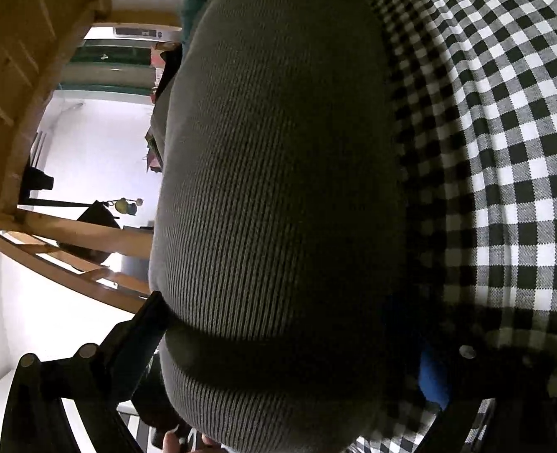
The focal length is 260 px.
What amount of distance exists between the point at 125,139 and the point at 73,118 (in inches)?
26.06

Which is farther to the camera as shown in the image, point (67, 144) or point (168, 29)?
point (67, 144)

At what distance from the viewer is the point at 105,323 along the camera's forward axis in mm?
1892

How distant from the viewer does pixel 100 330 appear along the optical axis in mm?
1862

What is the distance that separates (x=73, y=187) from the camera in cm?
173.8

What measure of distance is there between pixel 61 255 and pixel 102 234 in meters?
0.175

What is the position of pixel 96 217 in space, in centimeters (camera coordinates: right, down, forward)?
(-69.5, -3.8, 81.2)

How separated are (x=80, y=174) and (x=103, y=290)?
1959 mm

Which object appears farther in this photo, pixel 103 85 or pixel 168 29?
pixel 103 85

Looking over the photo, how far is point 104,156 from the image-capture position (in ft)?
6.168

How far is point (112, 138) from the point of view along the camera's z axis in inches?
75.35

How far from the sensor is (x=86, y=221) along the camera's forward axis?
0.779m

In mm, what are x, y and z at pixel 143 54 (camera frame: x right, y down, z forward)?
(-996, -1277, 1412)

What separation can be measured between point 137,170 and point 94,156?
0.457 metres

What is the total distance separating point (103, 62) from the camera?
4.666ft

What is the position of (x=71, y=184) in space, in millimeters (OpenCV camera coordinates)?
(-1837, -381, 1731)

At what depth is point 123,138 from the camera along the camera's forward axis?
76.94 inches

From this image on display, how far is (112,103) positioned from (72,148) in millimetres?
569

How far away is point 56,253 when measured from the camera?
626 millimetres

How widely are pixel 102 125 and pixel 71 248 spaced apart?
5.885 ft
